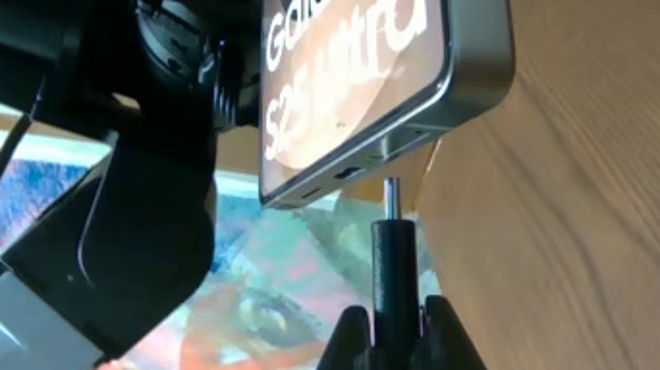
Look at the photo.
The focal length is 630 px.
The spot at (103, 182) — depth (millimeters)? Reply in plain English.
The distance between the lens and the spot at (103, 182) is 224 millimeters.

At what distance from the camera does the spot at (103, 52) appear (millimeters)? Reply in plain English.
In this image, the depth of the spot at (103, 52) is roughly 225 millimeters.

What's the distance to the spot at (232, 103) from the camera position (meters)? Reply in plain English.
From the viewpoint of this photo, the spot at (232, 103) is 0.200 meters away.

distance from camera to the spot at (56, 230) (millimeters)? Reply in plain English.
Measured from the camera, the spot at (56, 230) is 227 millimeters away.

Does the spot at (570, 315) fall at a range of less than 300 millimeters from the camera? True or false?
false

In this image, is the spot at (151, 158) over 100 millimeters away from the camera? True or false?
true

